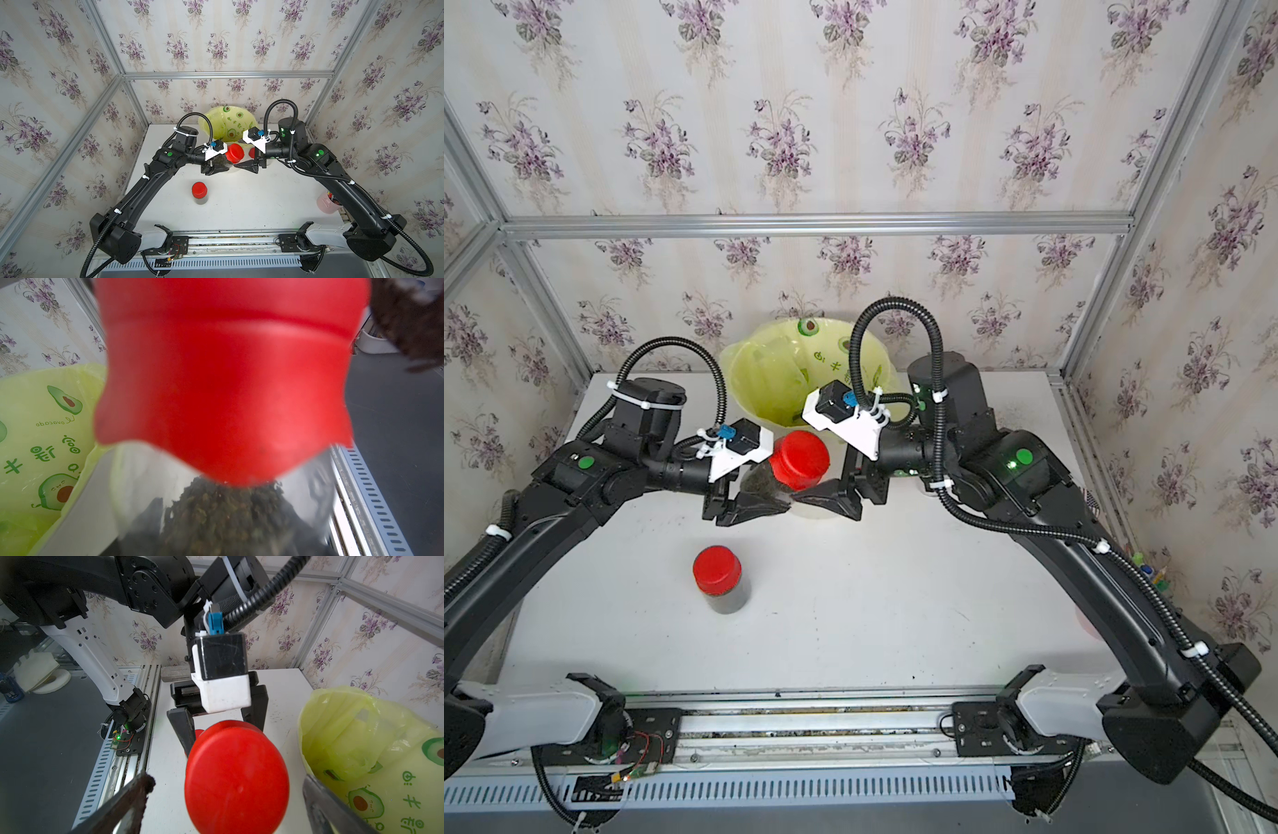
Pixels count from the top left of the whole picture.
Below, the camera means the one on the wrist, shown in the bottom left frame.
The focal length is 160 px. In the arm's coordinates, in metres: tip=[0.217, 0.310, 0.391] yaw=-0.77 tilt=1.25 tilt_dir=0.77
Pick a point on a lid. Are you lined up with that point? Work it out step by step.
Lid: pixel (236, 777)
Going straight down, the gripper lands at: (224, 783)
Gap right in the picture ≈ 0.007 m
Gap up in the picture ≈ 0.003 m
Picture right, in the arm's axes = (cos(yaw), sin(yaw)) = (cos(-0.77), sin(-0.77)) = (0.718, -0.696)
Picture up, in the arm's axes = (-sin(yaw), cos(yaw)) = (0.696, 0.718)
Move = gap right · picture right + gap up · picture up = 0.007 · (0.718, -0.696) + 0.003 · (0.696, 0.718) = (0.007, -0.003) m
Goal = tip + move = (0.217, 0.310) + (0.007, -0.003) = (0.224, 0.307) m
Length of the move = √(0.007² + (-0.003)²) = 0.008 m
Lined up (within 0.02 m)? 0.008 < 0.02, so yes
